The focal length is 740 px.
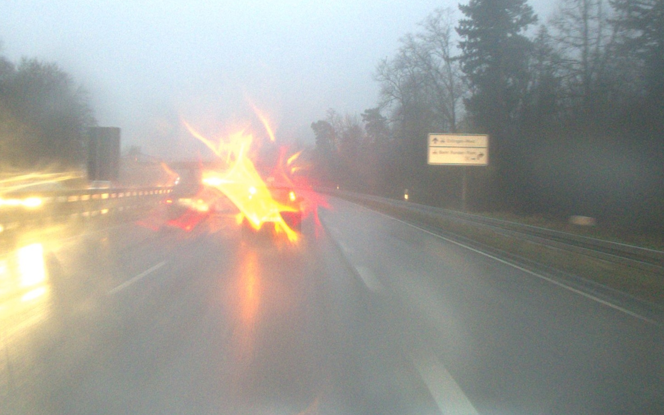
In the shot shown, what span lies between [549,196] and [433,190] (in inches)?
259

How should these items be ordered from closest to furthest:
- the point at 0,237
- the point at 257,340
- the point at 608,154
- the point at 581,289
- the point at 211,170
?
the point at 257,340 → the point at 581,289 → the point at 0,237 → the point at 211,170 → the point at 608,154

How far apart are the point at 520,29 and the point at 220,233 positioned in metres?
28.7

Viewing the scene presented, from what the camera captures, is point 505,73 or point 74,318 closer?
point 74,318

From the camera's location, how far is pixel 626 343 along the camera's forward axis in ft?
25.0

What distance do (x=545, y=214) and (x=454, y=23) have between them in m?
11.7

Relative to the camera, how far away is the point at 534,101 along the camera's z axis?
1670 inches

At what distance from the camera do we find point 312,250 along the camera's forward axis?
1904cm

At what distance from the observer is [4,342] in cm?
701

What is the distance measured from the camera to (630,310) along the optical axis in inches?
399

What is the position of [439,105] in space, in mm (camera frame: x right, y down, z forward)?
(6254, -5713, 43168)

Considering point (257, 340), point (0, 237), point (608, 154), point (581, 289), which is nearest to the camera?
point (257, 340)

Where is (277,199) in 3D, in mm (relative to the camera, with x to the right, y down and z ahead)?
(-1417, -188, 19070)

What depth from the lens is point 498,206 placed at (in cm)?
4329

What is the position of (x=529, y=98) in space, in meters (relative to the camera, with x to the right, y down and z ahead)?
(11.30, -5.98, 42.62)

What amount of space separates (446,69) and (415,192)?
7.05 metres

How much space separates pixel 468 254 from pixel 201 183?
20428 mm

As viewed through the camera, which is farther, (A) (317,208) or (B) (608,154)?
(B) (608,154)

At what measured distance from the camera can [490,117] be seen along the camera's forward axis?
4307cm

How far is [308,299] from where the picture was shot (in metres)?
9.52

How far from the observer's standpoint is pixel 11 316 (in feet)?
26.3

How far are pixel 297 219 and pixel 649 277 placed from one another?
9176mm

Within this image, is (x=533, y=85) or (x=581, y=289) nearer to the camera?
(x=581, y=289)
